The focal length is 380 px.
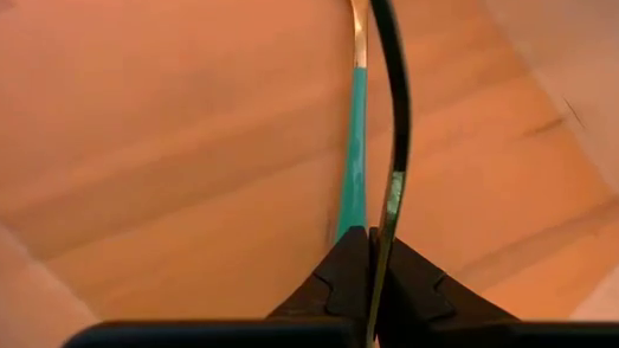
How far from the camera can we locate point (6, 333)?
107mm

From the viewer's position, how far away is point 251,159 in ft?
0.386

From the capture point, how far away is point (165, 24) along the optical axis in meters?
0.114

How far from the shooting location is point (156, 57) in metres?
0.113

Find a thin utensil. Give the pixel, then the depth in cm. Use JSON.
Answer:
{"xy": [398, 118], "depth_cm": 12.5}

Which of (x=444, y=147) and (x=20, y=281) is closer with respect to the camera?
(x=20, y=281)

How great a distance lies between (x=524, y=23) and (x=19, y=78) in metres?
0.162

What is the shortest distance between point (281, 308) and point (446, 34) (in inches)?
4.30

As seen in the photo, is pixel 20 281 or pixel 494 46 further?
pixel 494 46

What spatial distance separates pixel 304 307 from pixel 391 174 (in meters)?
0.072

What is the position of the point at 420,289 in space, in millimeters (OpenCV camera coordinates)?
(20, 21, 67)

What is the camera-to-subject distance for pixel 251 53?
11.8 centimetres

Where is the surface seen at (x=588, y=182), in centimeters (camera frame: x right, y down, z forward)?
(10.8, 0.3, 14.0)

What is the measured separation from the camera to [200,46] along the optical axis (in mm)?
115

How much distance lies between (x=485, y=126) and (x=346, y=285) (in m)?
0.092

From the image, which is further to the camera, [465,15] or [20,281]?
[465,15]

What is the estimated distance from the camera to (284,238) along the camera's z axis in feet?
0.394

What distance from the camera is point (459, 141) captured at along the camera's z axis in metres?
0.131
